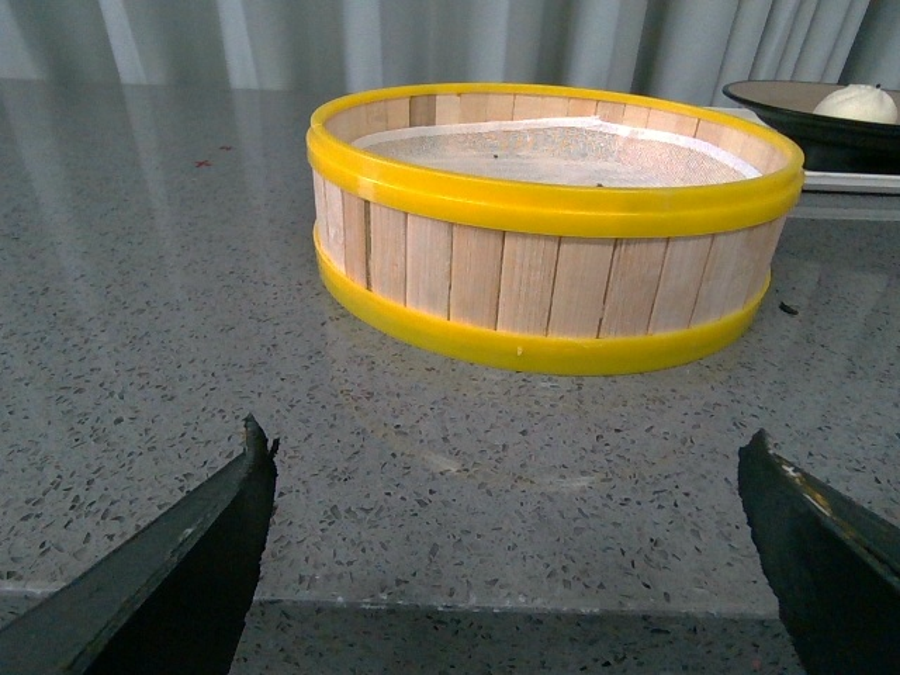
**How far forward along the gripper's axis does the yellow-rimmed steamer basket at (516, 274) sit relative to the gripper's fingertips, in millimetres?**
Around 93 mm forward.

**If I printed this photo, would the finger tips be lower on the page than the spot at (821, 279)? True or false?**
True.

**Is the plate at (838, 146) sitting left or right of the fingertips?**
Right, I think.

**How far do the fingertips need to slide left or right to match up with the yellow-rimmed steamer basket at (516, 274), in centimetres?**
Estimate: 1.3 cm right.

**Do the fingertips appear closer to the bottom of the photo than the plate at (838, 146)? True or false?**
True.

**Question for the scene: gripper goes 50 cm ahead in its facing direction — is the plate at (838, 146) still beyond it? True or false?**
false

